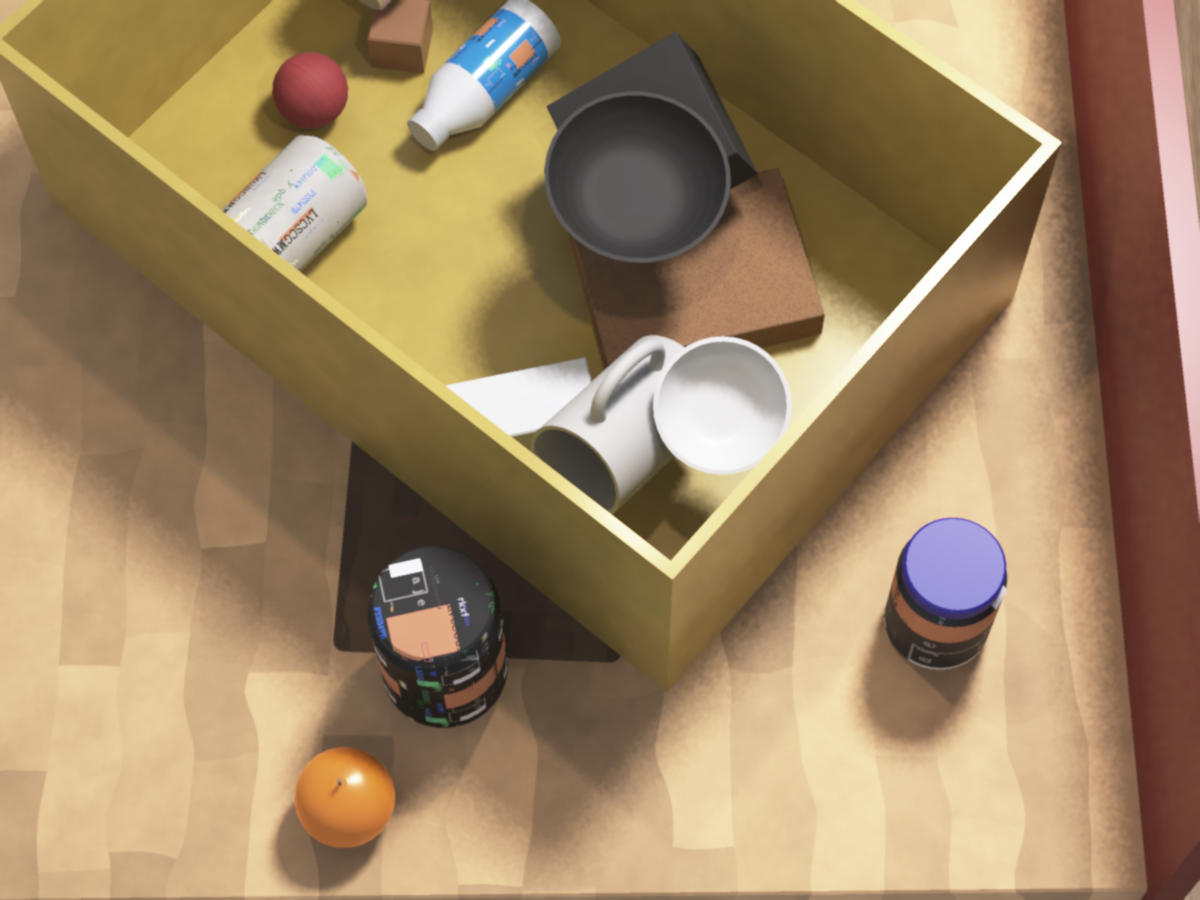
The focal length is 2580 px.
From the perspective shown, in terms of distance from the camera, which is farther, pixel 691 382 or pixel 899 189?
pixel 899 189

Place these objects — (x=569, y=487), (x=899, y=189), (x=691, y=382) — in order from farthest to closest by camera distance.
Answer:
(x=899, y=189)
(x=691, y=382)
(x=569, y=487)

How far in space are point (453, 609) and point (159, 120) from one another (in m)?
0.523

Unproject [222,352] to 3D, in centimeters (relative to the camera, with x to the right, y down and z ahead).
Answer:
(-27.5, -7.1, 188.2)

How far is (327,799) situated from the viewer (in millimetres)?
1685

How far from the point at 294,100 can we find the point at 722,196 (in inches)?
13.79

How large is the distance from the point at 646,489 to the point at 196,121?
45.5cm

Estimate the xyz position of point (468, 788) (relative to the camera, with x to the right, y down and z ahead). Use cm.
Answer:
(-8.9, 22.9, 174.9)

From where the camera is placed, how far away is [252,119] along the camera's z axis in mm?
1957

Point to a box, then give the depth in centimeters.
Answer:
[711,281], 186.2 centimeters

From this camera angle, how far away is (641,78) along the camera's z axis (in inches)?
71.77

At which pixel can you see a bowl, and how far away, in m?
(637, 177), 1.801 m

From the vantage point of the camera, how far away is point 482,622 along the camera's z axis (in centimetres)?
165.1

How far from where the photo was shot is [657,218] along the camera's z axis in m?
1.792

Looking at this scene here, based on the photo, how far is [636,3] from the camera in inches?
76.53

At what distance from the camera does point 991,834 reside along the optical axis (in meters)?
1.733

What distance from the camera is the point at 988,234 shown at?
1.689 m

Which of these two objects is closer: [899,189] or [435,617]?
[435,617]

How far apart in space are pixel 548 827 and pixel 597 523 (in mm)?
256
